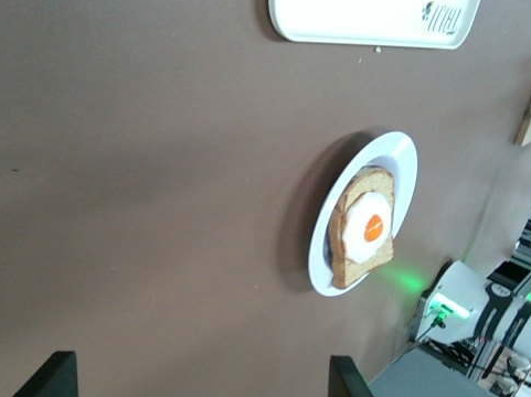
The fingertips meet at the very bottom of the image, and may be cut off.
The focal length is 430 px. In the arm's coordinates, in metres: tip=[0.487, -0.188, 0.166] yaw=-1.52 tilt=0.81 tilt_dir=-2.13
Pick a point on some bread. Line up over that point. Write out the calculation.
Bread: at (373, 179)
Going straight down, the gripper lands at: (40, 216)
Gap right in the image ≈ 0.375 m
Gap up in the image ≈ -0.084 m, ignoring height (the point only appears above the landing spot because of the viewpoint)
Image right, in the arm's axes = (cos(yaw), sin(yaw)) = (cos(-1.52), sin(-1.52)) = (0.051, -0.999)
Image up, in the arm's axes = (-sin(yaw), cos(yaw)) = (0.999, 0.051)
Move = gap right × image right + gap up × image up = 0.375 × (0.051, -0.999) + (-0.084) × (0.999, 0.051) = (-0.065, -0.379) m
New position = tip + move = (0.487, -0.188) + (-0.065, -0.379) = (0.422, -0.567) m
Distance to move = √((-0.065)² + (-0.379)²) = 0.385 m
Already lined up (within 0.02 m)? 0.385 ≥ 0.02, so no
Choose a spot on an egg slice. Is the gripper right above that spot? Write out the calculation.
Egg slice: at (368, 226)
Going straight down, the gripper lands at: (40, 216)
Gap right in the image ≈ 0.351 m
Gap up in the image ≈ -0.134 m
Image right, in the arm's axes = (cos(yaw), sin(yaw)) = (cos(-1.52), sin(-1.52)) = (0.051, -0.999)
Image up, in the arm's axes = (-sin(yaw), cos(yaw)) = (0.999, 0.051)
Move = gap right × image right + gap up × image up = 0.351 × (0.051, -0.999) + (-0.134) × (0.999, 0.051) = (-0.116, -0.357) m
New position = tip + move = (0.487, -0.188) + (-0.116, -0.357) = (0.371, -0.545) m
Distance to move = √((-0.116)² + (-0.357)²) = 0.375 m
Lined up (within 0.02 m)? 0.375 ≥ 0.02, so no
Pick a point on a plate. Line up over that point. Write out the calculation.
Plate: at (390, 151)
Going straight down, the gripper lands at: (40, 216)
Gap right in the image ≈ 0.399 m
Gap up in the image ≈ -0.054 m, ignoring height (the point only appears above the landing spot because of the viewpoint)
Image right, in the arm's axes = (cos(yaw), sin(yaw)) = (cos(-1.52), sin(-1.52)) = (0.051, -0.999)
Image up, in the arm's axes = (-sin(yaw), cos(yaw)) = (0.999, 0.051)
Move = gap right × image right + gap up × image up = 0.399 × (0.051, -0.999) + (-0.054) × (0.999, 0.051) = (-0.034, -0.401) m
New position = tip + move = (0.487, -0.188) + (-0.034, -0.401) = (0.453, -0.589) m
Distance to move = √((-0.034)² + (-0.401)²) = 0.402 m
Already lined up (within 0.02 m)? 0.402 ≥ 0.02, so no
